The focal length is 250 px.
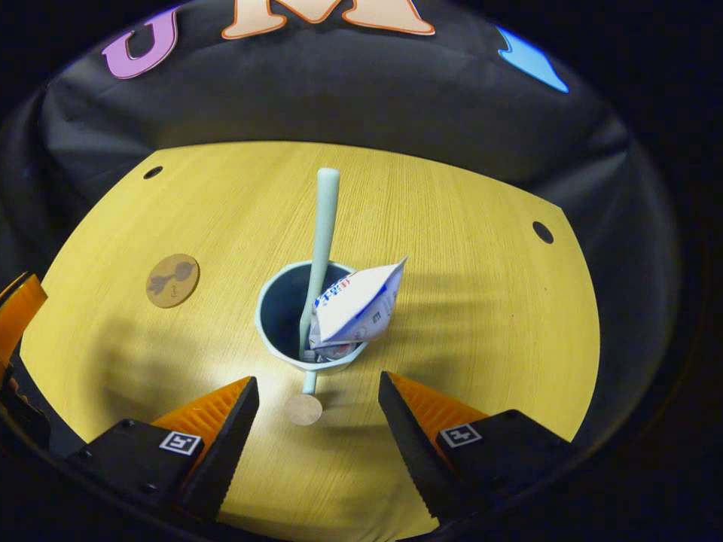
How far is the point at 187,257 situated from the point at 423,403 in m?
0.328

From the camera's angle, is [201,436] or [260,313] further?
[260,313]

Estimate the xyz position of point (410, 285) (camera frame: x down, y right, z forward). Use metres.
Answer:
(0.020, 0.060, 0.289)

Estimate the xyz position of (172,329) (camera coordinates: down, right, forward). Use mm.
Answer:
(78, -217, 212)

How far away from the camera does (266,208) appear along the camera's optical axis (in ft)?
1.098

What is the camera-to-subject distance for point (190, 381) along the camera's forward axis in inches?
7.27

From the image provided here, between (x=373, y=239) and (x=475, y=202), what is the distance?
0.243 m

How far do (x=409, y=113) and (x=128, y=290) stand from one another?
58.4 cm

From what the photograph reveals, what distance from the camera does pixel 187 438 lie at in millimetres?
50

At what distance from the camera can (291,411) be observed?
112 mm

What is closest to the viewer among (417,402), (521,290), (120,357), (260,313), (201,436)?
(201,436)

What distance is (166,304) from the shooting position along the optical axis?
0.223 meters

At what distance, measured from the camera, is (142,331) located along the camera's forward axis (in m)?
0.200

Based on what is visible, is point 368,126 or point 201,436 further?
point 368,126

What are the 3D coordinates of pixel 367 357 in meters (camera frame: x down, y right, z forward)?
(0.099, 0.008, 0.234)

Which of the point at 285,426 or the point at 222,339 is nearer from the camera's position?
the point at 285,426

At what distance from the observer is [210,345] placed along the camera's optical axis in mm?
212

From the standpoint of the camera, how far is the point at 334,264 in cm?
17.0

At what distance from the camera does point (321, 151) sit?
1.478 feet

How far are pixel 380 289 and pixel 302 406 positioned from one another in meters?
0.089

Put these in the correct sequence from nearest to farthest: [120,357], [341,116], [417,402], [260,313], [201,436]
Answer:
1. [201,436]
2. [417,402]
3. [260,313]
4. [120,357]
5. [341,116]

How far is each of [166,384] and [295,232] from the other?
27.6 cm

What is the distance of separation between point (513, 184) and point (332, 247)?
49.0cm
